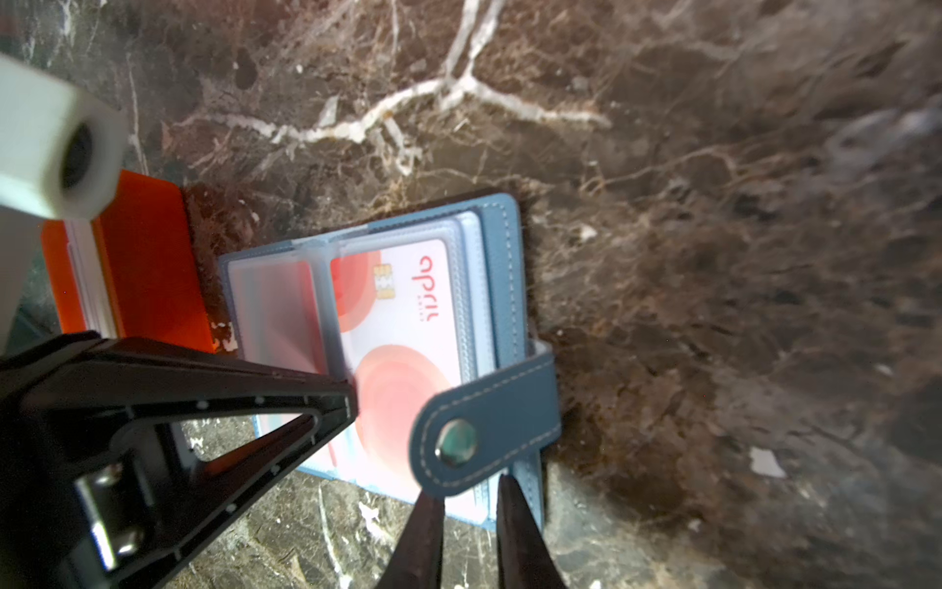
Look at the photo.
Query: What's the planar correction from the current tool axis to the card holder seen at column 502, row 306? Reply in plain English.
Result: In the gripper's own frame, pointing the fingers straight at the card holder seen at column 502, row 306 calls for a shift of 1.2 centimetres to the right and 4.2 centimetres up.
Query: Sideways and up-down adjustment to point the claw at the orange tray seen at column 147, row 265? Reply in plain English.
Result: The horizontal and vertical correction to target the orange tray seen at column 147, row 265 is 16.3 centimetres to the left and 2.8 centimetres up.
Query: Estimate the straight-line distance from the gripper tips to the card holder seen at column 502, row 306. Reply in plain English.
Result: The distance separating the card holder seen at column 502, row 306 from the fingertips is 5.2 centimetres.
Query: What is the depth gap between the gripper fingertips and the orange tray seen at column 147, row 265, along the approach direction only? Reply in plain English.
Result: Along the gripper's pointing direction, the orange tray seen at column 147, row 265 lies ahead of the fingertips by 10.1 centimetres.
